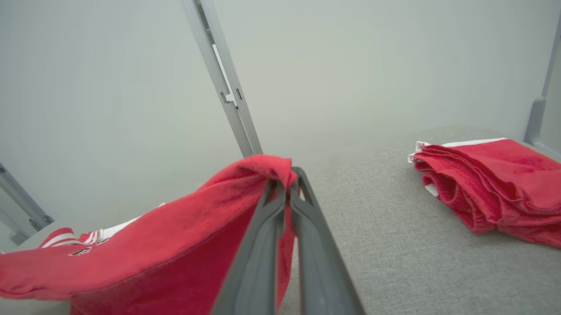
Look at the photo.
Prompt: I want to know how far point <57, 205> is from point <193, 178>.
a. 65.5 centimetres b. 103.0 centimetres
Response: a

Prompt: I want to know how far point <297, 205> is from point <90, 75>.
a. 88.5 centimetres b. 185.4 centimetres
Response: a

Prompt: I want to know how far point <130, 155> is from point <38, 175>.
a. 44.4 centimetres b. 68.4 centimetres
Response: a

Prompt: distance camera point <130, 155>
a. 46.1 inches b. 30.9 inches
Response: b

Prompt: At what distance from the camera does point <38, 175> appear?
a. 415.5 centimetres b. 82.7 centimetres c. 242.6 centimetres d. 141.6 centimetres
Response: b

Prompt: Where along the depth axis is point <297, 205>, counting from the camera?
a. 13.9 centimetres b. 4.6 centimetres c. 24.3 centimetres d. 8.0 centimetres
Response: d

